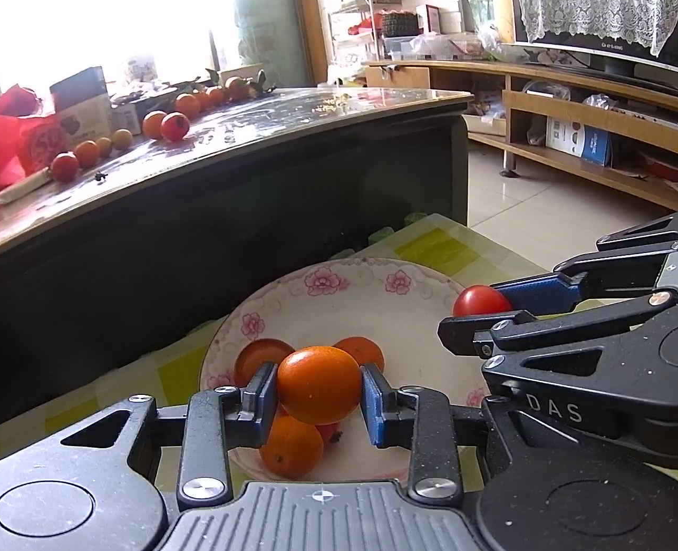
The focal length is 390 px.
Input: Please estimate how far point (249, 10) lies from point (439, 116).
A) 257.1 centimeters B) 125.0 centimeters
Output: A
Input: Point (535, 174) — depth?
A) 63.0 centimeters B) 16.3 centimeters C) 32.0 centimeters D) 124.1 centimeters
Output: D
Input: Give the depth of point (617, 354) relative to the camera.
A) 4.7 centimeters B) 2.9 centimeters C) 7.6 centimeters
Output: C
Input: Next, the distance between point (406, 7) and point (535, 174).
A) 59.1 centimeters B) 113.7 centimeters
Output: B
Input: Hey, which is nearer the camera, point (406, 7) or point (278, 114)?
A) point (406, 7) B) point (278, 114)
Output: B
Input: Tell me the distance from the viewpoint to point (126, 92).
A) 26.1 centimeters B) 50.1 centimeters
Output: B
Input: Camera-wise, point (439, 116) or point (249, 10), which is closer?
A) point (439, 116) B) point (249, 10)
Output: A
